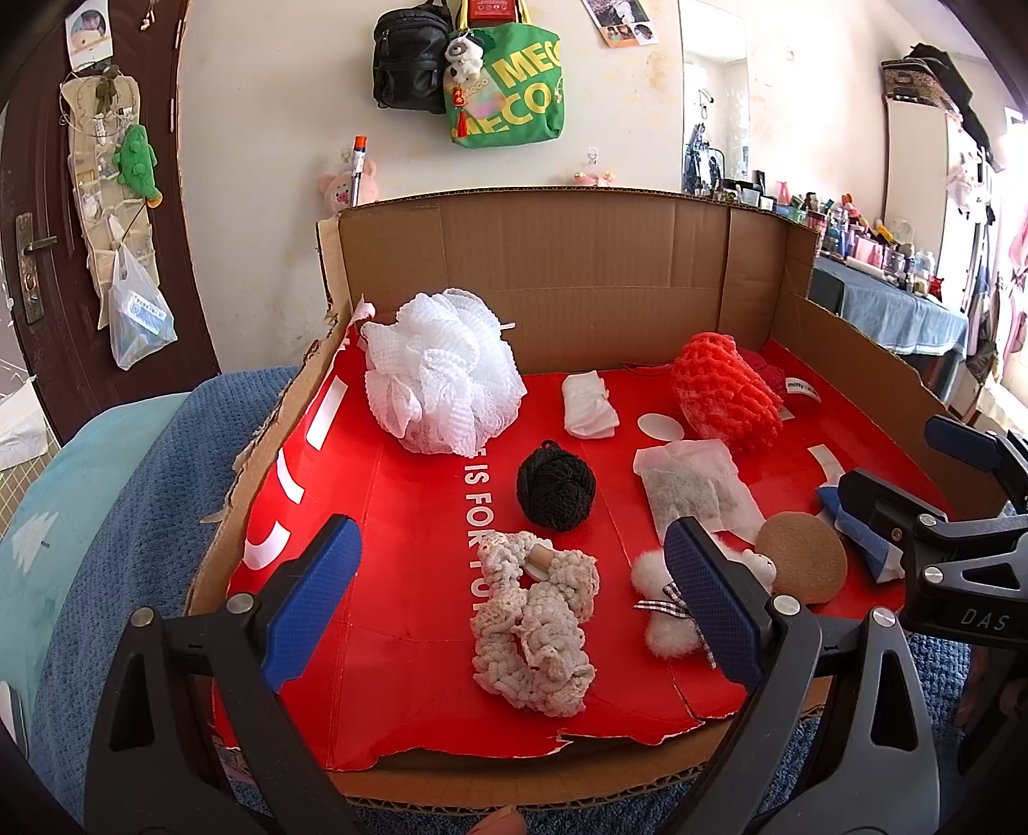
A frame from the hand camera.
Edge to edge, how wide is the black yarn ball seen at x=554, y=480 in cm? 3.6 cm
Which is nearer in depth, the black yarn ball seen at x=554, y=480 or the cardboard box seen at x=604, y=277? the black yarn ball
